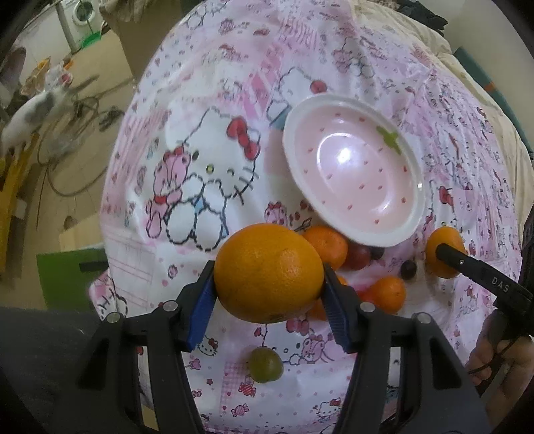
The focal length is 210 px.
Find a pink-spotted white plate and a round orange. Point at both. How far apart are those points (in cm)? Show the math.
Pink-spotted white plate: at (356, 171), depth ≈ 22.9 cm
Round orange: at (267, 271), depth ≈ 8.6 cm
Gap in the image plane ≈ 13.2 cm
Depth gap = 22.9 - 8.6 = 14.3 cm
Distance = √(gap in the image plane² + depth gap²) = √(13.2² + 14.3²) = 19.5 cm
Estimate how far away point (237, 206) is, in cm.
17.5
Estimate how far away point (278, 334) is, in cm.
15.5
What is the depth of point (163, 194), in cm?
16.2
